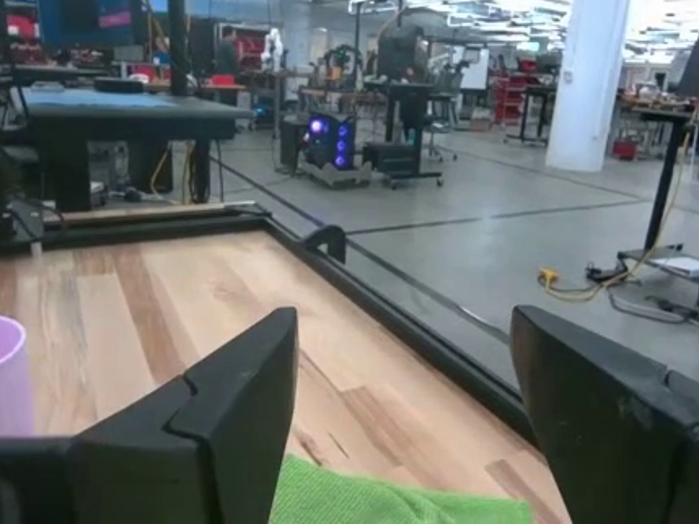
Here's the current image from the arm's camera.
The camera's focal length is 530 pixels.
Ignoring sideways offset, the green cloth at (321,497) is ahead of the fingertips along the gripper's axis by 3.8 in.
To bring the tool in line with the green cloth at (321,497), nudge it left.
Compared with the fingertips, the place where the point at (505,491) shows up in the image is lower.
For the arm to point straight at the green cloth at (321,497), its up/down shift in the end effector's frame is 6.0 in down.
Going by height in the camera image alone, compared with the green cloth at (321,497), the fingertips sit higher.
